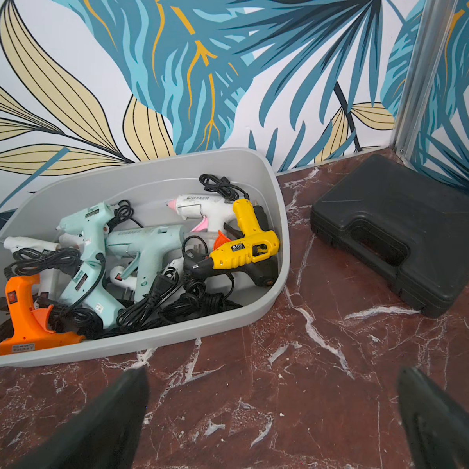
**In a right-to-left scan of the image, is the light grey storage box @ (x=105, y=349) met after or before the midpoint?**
after

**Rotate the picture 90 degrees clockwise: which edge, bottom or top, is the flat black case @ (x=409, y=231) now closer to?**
bottom

